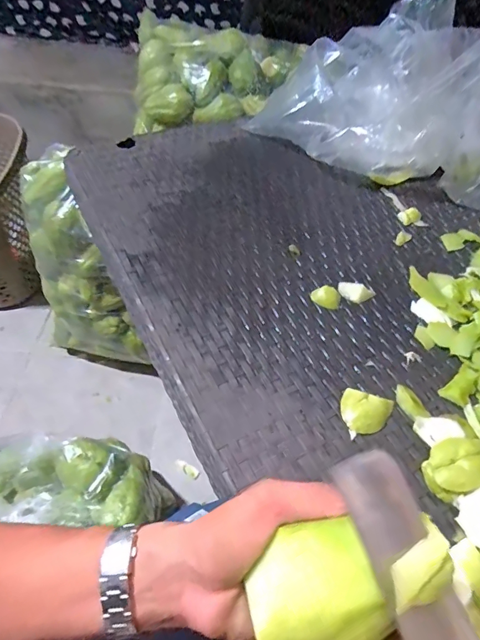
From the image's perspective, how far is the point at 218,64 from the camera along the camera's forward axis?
3.404 ft

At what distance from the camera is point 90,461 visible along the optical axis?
0.580m

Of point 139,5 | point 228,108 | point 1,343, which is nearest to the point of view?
point 228,108

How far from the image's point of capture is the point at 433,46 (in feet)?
1.825

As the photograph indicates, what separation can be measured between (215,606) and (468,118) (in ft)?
2.063

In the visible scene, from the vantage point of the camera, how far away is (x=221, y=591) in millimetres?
236

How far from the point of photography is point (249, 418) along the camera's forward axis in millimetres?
389

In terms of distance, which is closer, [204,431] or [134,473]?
[204,431]

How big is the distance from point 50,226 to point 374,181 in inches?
24.44

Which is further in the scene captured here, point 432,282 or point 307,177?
point 307,177

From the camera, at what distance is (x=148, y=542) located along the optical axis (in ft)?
0.848

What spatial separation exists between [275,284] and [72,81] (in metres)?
1.100

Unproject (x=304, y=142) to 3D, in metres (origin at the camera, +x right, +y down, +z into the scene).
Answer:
(0.103, -0.273, 0.651)

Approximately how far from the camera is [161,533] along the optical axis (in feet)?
0.849

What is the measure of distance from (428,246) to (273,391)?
1.066 feet

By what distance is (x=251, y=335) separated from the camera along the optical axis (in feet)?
1.463

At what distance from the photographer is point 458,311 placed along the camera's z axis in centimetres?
48.0

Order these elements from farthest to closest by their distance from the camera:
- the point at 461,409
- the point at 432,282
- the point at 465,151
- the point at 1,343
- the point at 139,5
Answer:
the point at 139,5 > the point at 1,343 > the point at 465,151 > the point at 432,282 > the point at 461,409

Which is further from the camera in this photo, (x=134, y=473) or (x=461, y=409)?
(x=134, y=473)

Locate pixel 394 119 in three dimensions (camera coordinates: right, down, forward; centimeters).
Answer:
(21.4, -27.2, 57.0)

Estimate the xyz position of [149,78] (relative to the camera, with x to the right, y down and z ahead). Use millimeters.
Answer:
(-218, -584, 1043)

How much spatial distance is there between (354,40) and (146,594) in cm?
74.7

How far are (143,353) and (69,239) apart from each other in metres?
0.333
